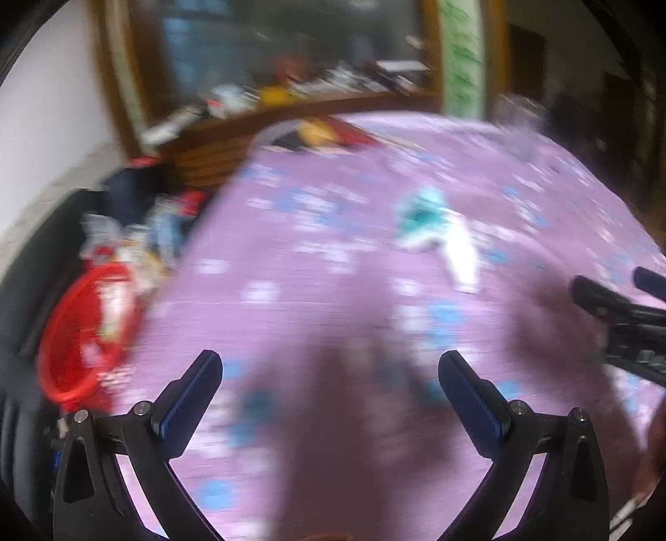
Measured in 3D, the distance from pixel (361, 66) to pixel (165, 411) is 41.6 in.
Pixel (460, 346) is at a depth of 7.0 in.
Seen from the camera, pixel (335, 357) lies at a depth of 7.4 in.
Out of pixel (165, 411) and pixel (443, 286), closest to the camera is pixel (165, 411).
